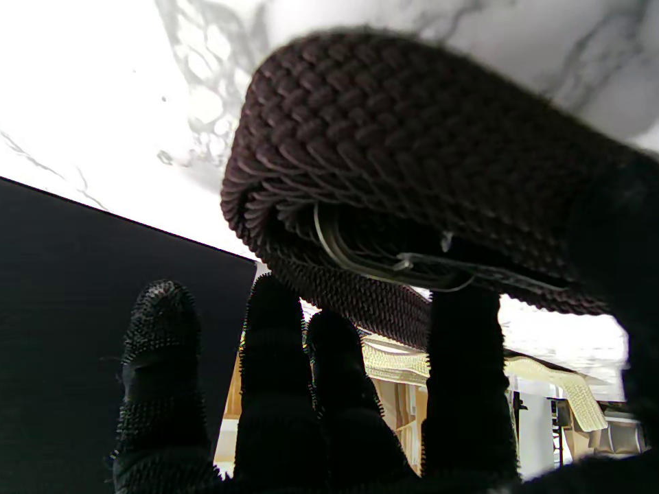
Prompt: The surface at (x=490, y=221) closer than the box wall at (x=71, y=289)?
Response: Yes

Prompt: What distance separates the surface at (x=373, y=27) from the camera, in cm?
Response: Approx. 7.4 centimeters

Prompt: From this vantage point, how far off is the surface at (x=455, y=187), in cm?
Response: Approx. 7.0 centimeters

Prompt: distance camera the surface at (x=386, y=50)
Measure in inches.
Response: Approx. 2.9 inches

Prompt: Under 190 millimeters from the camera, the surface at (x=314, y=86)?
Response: Yes

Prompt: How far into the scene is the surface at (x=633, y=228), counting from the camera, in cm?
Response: Approx. 5.8 centimeters

